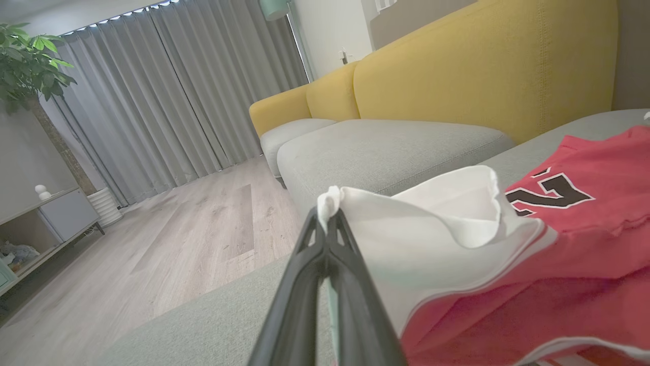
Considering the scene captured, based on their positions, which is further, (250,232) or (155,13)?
(155,13)

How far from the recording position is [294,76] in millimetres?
3311

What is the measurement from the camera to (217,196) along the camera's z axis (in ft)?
7.14

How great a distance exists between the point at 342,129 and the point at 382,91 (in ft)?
0.93

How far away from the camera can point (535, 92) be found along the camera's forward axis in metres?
0.59

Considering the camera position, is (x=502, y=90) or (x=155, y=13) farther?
(x=155, y=13)

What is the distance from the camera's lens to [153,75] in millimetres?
2862

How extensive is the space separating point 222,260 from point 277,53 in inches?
115.60

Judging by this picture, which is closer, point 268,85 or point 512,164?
point 512,164

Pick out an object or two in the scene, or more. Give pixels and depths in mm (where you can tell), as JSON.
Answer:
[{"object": "low cabinet", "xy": [46, 219]}, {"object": "wooden floor", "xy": [153, 244], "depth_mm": 1636}, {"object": "white sleeve", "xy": [406, 229]}]

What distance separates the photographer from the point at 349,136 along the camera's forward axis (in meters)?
0.98

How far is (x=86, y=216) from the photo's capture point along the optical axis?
208.3 centimetres

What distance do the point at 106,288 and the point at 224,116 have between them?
2.48m

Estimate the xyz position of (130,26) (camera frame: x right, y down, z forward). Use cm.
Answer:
(-219.3, -189.3, 267.0)

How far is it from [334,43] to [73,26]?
9.467ft

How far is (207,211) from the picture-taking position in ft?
6.18

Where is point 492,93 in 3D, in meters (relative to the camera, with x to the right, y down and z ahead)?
(0.470, -0.281, 0.682)

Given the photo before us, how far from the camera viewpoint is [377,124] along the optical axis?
3.536ft
